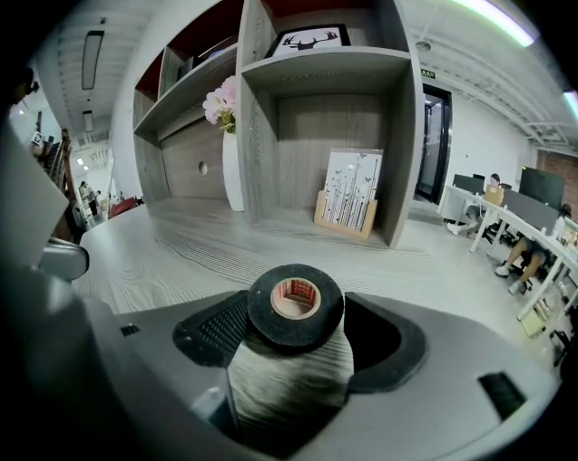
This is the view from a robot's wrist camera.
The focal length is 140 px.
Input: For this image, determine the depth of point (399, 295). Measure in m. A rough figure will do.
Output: 0.11
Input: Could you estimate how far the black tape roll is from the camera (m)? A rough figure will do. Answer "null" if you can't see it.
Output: 0.10
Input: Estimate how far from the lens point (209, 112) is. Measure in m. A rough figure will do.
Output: 0.20
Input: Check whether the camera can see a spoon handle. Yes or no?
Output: No
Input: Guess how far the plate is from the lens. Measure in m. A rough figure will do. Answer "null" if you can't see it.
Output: null
